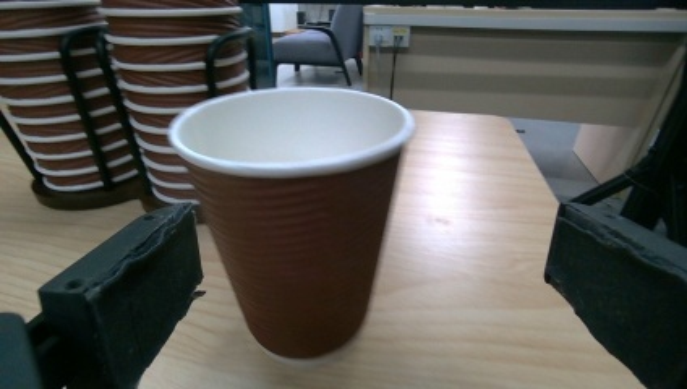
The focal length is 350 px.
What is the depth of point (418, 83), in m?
1.609
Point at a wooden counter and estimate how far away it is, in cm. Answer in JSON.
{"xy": [525, 65], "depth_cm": 147.8}
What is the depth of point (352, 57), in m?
3.593
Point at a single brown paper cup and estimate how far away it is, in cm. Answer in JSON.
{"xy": [295, 214], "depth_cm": 10.8}
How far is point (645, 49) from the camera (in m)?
1.357
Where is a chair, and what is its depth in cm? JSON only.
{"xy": [316, 44], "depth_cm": 350.4}
